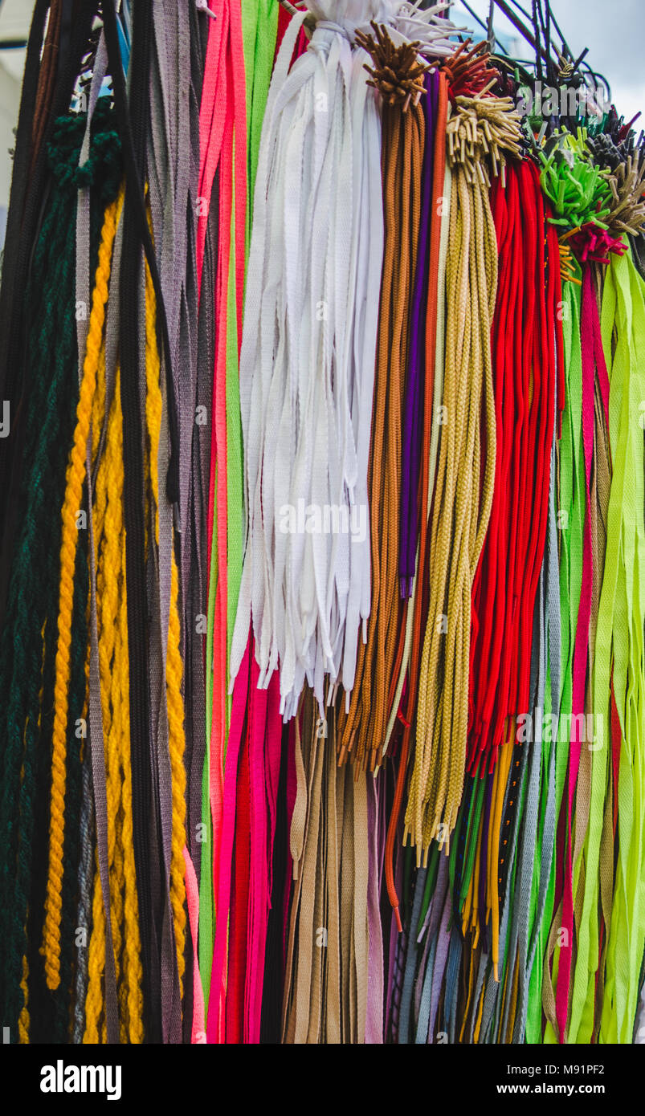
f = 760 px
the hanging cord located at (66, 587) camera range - 591 mm
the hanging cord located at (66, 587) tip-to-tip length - 620 mm
